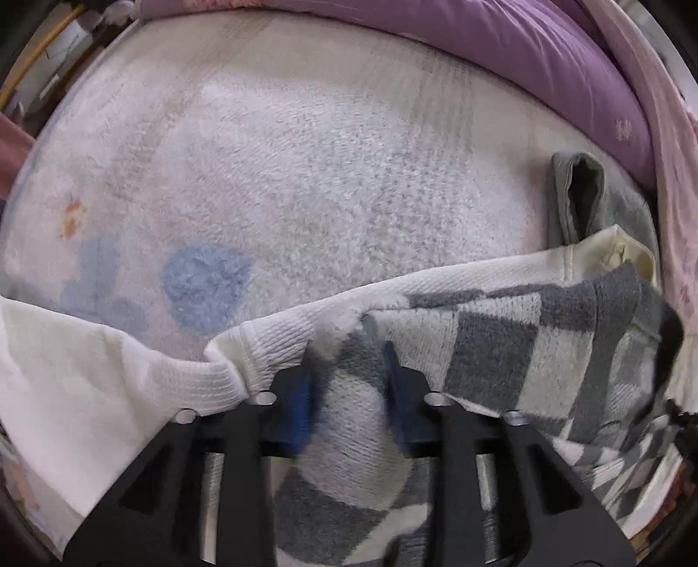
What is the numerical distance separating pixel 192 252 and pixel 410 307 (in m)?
0.116

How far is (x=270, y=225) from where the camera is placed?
132 mm

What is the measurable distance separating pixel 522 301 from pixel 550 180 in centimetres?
11.2

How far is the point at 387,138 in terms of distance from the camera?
0.142m

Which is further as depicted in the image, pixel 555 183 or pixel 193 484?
pixel 555 183

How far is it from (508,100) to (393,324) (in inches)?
8.31

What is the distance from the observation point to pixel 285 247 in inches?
5.18

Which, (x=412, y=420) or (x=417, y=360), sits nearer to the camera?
(x=412, y=420)

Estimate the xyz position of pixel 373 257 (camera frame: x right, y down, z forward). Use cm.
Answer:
(1.4, -1.2, 13.5)

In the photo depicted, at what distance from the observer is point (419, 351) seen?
0.374 feet

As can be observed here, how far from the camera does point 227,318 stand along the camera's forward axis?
124 millimetres

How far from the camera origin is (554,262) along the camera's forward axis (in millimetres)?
131

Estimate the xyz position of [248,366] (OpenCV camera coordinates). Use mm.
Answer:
(-41, 36, 103)

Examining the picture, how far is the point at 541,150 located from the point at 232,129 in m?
0.227

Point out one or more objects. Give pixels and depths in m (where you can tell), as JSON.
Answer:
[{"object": "purple quilt", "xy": [524, 57]}, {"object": "grey-and-white checkered sweater", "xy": [502, 345], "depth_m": 0.117}, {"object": "white knit garment", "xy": [87, 371]}]

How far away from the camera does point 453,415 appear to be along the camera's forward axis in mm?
71

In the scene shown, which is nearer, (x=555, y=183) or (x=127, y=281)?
(x=127, y=281)

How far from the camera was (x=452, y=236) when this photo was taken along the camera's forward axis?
0.139 meters
